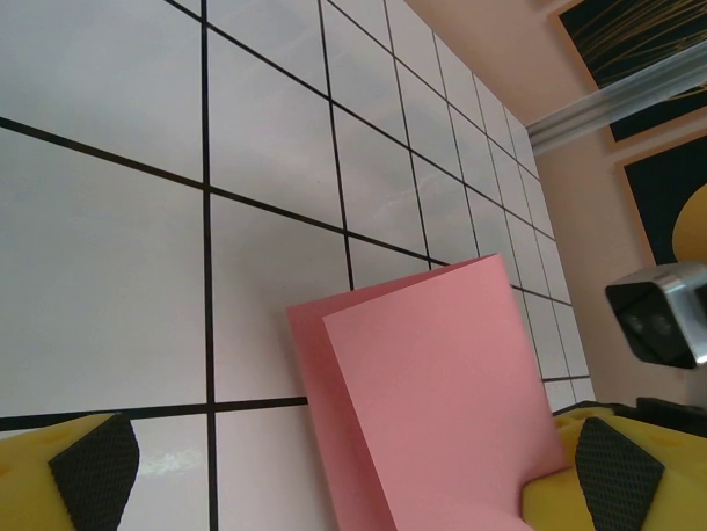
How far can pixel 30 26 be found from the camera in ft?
0.570

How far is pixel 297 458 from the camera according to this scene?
0.211m

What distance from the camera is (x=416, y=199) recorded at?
1.241 feet

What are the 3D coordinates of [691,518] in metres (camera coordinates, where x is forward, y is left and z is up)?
(0.065, -0.048, -0.036)

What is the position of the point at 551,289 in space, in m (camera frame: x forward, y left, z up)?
(0.602, -0.260, -0.031)

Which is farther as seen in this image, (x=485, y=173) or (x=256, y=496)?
(x=485, y=173)

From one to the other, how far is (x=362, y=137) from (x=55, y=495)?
30.3 centimetres

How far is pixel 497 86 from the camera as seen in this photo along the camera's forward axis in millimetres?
661

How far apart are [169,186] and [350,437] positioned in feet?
0.433

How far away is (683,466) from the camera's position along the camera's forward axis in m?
0.069

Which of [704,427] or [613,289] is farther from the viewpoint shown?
[613,289]

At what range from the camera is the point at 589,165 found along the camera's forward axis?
73.8cm

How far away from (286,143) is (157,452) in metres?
0.178

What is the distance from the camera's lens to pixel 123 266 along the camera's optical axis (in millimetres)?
175

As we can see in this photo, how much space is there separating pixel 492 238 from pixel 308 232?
0.283 meters

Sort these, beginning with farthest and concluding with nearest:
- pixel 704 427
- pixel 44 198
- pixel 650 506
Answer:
pixel 704 427, pixel 44 198, pixel 650 506

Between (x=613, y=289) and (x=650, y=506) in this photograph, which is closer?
(x=650, y=506)

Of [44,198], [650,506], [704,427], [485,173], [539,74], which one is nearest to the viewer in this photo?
[650,506]

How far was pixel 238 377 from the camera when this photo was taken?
0.200 metres

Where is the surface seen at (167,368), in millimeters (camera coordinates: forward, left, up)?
(177, 72, -40)

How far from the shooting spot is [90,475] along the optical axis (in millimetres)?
80

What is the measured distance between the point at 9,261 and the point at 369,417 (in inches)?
5.18

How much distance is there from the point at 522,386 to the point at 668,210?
62.7 cm
